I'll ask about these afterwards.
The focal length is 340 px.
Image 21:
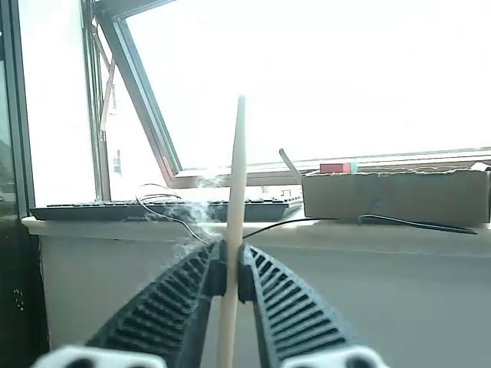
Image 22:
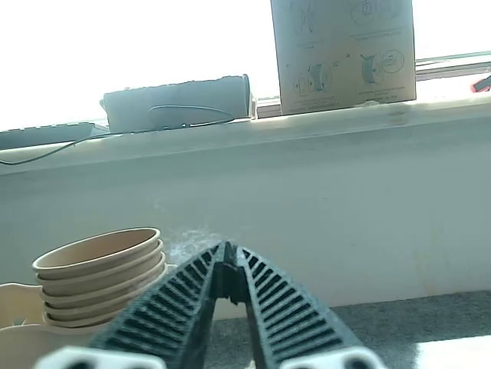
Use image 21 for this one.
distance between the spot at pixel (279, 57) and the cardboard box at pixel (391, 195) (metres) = 0.515
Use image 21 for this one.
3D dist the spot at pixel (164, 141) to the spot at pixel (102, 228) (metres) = 0.416
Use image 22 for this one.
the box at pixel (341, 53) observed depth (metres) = 0.469
